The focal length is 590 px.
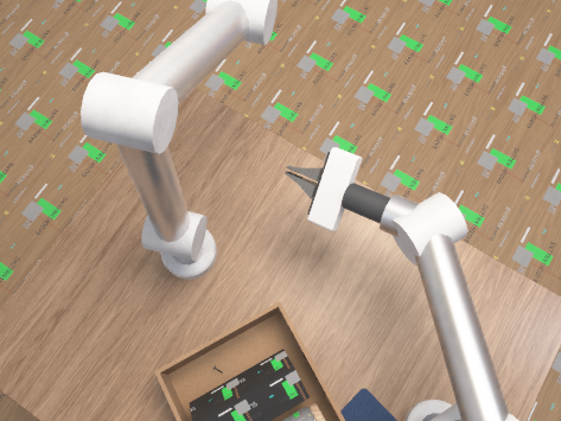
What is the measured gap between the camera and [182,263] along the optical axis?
1182 millimetres

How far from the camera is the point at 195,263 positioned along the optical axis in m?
1.187

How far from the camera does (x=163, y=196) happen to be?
2.899 feet

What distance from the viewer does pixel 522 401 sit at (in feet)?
3.685

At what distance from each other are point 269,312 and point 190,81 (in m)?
0.510

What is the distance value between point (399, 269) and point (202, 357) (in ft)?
1.410

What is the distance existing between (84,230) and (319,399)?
59.2 cm

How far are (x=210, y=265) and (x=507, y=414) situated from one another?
0.620m

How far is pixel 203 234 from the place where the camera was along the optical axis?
3.589ft

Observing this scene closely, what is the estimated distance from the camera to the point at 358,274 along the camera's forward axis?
1206 millimetres

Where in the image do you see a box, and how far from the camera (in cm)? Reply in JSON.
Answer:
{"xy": [247, 402], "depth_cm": 104.6}

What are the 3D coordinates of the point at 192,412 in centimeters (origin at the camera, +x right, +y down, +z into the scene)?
(-15.6, 35.8, 106.4)

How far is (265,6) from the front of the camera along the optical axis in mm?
862

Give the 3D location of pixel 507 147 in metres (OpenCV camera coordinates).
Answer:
(0.807, -0.225, 2.084)

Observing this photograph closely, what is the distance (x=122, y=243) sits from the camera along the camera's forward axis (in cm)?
124.0
